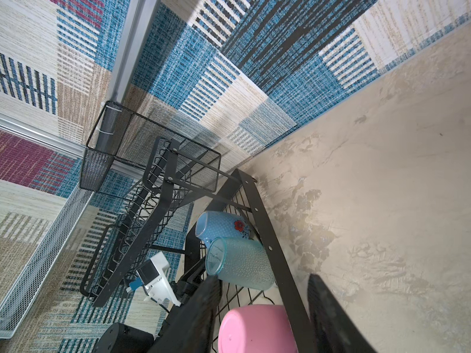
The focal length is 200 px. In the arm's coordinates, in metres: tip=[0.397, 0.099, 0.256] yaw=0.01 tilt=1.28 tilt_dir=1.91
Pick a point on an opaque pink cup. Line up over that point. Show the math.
Opaque pink cup: pixel (254, 330)
Where the gripper would land: (421, 321)
Error right in the image ≈ -0.154 m
Error up in the image ≈ -0.007 m
Image right, in the arm's axes = (cos(yaw), sin(yaw)) = (cos(0.01), sin(0.01)) = (1.000, 0.010)
Image up, in the arm's axes = (-sin(yaw), cos(yaw)) = (-0.010, 1.000)
Move = error right × image right + error up × image up = -0.154 × (1.000, 0.010) + (-0.007) × (-0.010, 1.000) = (-0.154, -0.009) m
Target = tip + move = (0.397, 0.099) + (-0.154, -0.009) = (0.243, 0.090) m
Length of the move = √((-0.154)² + (-0.009)²) = 0.154 m
Lined up already (within 0.02 m)? 0.154 ≥ 0.02, so no
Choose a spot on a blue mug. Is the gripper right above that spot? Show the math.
Blue mug: pixel (223, 224)
Where the gripper would land: (421, 321)
Error right in the image ≈ -0.280 m
Error up in the image ≈ 0.170 m
Image right, in the arm's axes = (cos(yaw), sin(yaw)) = (cos(0.01), sin(0.01)) = (1.000, 0.010)
Image up, in the arm's axes = (-sin(yaw), cos(yaw)) = (-0.010, 1.000)
Move = error right × image right + error up × image up = -0.280 × (1.000, 0.010) + 0.170 × (-0.010, 1.000) = (-0.282, 0.167) m
Target = tip + move = (0.397, 0.099) + (-0.282, 0.167) = (0.115, 0.266) m
Length of the move = √((-0.282)² + 0.167²) = 0.328 m
Lined up (within 0.02 m)? 0.328 ≥ 0.02, so no
